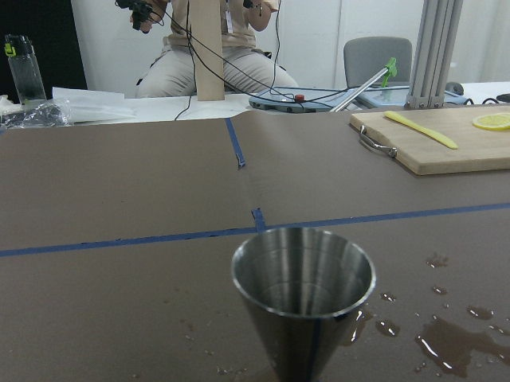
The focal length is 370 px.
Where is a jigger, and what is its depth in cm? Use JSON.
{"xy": [301, 278], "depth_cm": 14.7}
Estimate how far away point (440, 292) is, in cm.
27.7
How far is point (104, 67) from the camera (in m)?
2.373
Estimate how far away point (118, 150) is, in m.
0.562
